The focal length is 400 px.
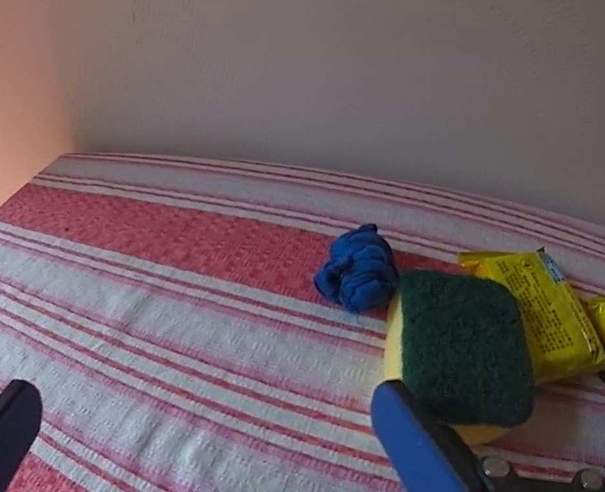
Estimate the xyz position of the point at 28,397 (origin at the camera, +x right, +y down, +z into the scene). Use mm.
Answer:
(-70, 40, 81)

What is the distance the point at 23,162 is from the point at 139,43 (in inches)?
9.31

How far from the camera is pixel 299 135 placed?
0.29 meters

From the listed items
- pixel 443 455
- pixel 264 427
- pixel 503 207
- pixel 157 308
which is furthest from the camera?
pixel 503 207

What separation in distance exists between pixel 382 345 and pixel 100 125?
0.31 metres

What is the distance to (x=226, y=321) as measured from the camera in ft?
0.59

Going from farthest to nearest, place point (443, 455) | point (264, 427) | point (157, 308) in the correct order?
point (157, 308) → point (264, 427) → point (443, 455)

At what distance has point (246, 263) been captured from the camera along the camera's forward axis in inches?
8.28

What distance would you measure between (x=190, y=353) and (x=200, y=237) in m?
0.08

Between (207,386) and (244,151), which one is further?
(244,151)

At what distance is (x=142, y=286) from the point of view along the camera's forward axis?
19.6 centimetres

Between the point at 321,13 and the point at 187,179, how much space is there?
151 millimetres

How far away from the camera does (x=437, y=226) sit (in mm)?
240

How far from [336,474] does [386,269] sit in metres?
0.08

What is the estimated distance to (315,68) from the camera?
25.5cm

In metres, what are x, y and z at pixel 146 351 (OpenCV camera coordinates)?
(-0.069, 0.047, 0.164)

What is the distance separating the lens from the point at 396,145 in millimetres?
276

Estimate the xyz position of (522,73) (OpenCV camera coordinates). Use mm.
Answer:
(151, -112, 217)

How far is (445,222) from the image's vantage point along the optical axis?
24.3 cm

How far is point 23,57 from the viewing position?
0.28 meters

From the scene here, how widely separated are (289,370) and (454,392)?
70 mm

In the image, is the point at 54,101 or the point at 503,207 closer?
the point at 503,207
